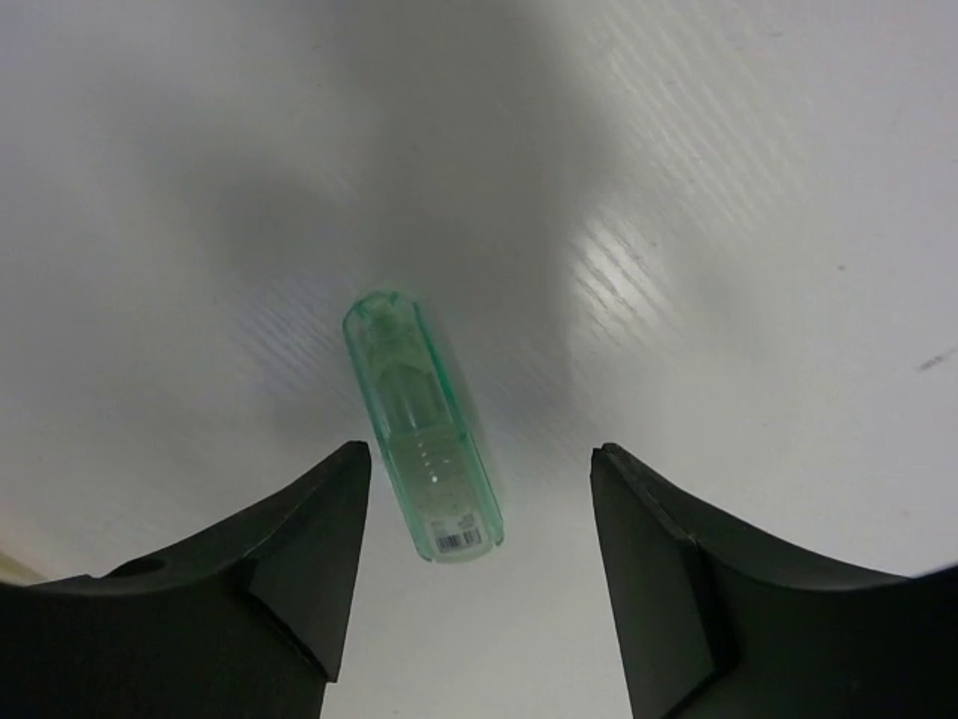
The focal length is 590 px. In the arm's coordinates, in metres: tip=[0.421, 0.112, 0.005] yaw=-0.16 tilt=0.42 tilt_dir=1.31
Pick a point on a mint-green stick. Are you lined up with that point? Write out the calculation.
Mint-green stick: pixel (422, 427)
Where the gripper would land: (476, 413)
Error right in the image ≈ -0.014 m
Error up in the image ≈ 0.001 m
Image right, in the arm's axes = (cos(yaw), sin(yaw)) = (cos(-0.16), sin(-0.16)) = (0.987, -0.159)
Image up, in the arm's axes = (-sin(yaw), cos(yaw)) = (0.159, 0.987)
Move = error right · image right + error up · image up = -0.014 · (0.987, -0.159) + 0.001 · (0.159, 0.987) = (-0.014, 0.003) m
Target = tip + move = (0.421, 0.112) + (-0.014, 0.003) = (0.407, 0.115) m
Distance to move = √((-0.014)² + 0.003²) = 0.014 m
Lined up (within 0.02 m)? 0.014 < 0.02, so yes
